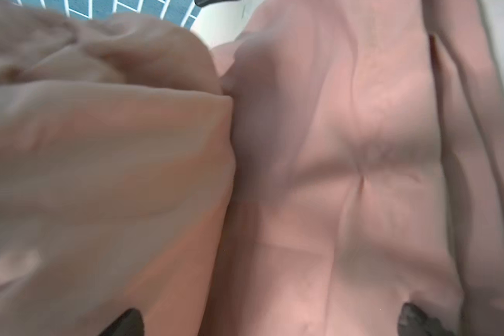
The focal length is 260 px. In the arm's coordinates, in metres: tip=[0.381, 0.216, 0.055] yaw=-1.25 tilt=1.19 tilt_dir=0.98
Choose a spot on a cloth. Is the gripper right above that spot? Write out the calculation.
Cloth: pixel (333, 252)
Spot straight below the gripper: (335, 309)
Error right in the picture ≈ 0.000 m
Error up in the picture ≈ 0.022 m
Picture right, in the arm's axes = (cos(yaw), sin(yaw)) = (cos(-1.25), sin(-1.25)) = (0.315, -0.949)
Picture up, in the arm's axes = (-sin(yaw), cos(yaw)) = (0.949, 0.315)
Move = error right · picture right + error up · picture up = 0.000 · (0.315, -0.949) + 0.022 · (0.949, 0.315) = (0.021, 0.007) m
Target = tip + move = (0.381, 0.216) + (0.021, 0.007) = (0.402, 0.223) m
Distance to move = √(0.021² + 0.007²) = 0.022 m
Lined up (within 0.02 m)? 0.022 ≥ 0.02, so no
